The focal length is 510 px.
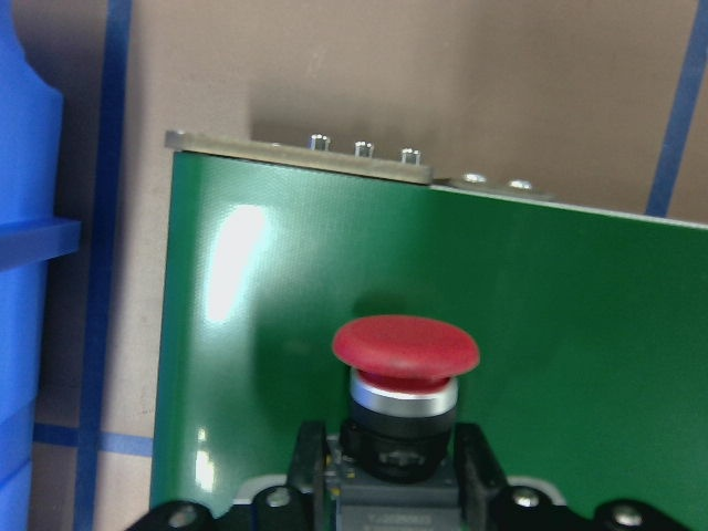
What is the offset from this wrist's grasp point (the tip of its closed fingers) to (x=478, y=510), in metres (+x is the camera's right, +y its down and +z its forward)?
(0.017, 0.001, -0.037)

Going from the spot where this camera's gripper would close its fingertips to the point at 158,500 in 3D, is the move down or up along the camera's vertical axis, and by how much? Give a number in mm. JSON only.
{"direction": "down", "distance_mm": 23}

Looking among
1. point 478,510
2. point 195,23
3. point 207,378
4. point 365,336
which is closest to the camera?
point 478,510

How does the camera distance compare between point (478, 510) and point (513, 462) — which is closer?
point (478, 510)

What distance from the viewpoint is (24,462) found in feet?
0.773

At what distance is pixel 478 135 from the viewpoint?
221 mm

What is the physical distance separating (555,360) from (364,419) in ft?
0.229

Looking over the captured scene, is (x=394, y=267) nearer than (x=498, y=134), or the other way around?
(x=394, y=267)

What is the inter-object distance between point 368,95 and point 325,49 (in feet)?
0.085

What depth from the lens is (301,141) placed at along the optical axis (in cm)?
22.0

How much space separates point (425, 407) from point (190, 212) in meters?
0.089

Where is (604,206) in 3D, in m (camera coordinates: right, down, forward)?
(0.110, -0.027, 0.227)

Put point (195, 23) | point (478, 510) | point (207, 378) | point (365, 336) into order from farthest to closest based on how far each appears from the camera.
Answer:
point (195, 23) → point (207, 378) → point (365, 336) → point (478, 510)

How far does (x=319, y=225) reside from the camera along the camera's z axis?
158mm

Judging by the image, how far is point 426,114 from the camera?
21.9cm

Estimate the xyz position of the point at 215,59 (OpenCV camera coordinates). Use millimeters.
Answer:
(-59, -87, 214)

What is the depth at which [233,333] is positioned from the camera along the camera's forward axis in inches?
6.44

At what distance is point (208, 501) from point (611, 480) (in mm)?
138

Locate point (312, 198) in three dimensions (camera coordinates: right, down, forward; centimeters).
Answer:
(-1.3, -2.1, 15.6)

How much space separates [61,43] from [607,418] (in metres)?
0.255

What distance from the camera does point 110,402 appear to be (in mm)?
241

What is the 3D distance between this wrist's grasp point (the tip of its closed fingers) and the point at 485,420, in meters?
0.033

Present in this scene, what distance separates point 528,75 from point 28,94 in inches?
7.66

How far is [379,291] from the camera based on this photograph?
16.2 centimetres

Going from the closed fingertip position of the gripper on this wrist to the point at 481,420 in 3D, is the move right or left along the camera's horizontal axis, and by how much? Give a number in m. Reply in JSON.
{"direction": "right", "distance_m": 0.029}

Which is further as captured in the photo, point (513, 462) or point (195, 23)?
point (195, 23)

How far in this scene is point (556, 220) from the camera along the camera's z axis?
6.27 inches
